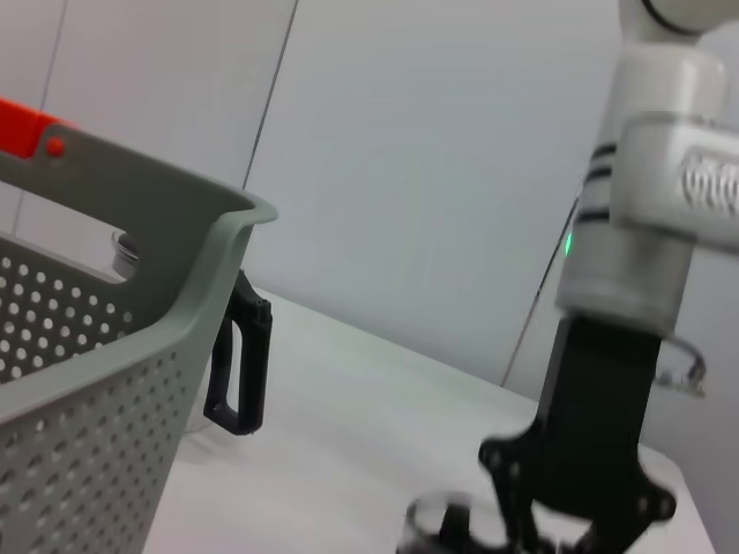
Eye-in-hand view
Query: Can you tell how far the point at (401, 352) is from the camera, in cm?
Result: Estimated at 82.7cm.
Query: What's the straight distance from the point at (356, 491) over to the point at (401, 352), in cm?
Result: 34.9cm or so.
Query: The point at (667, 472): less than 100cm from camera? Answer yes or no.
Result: yes
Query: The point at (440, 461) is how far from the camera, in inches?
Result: I'd estimate 22.8in.
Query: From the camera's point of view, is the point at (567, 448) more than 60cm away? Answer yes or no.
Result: no
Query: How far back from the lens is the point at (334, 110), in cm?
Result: I'd say 83.6cm.
